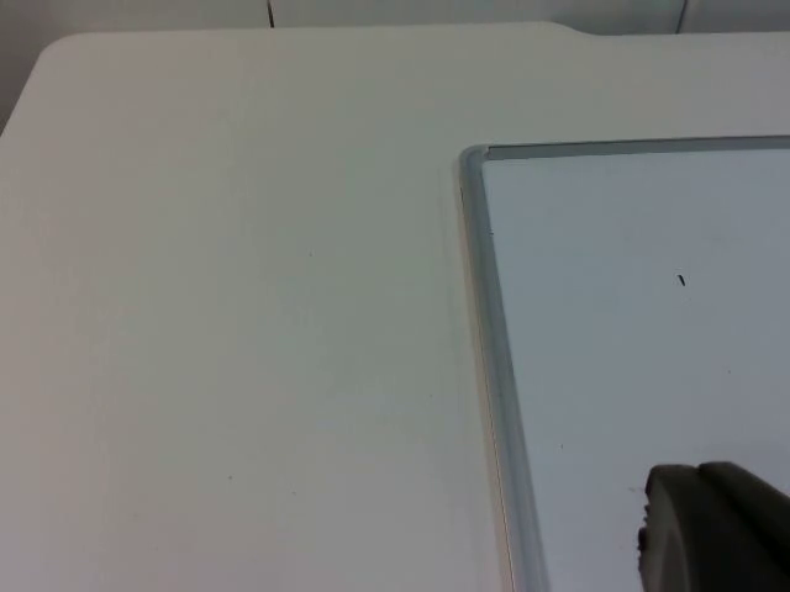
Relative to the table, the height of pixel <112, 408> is 0.00m.
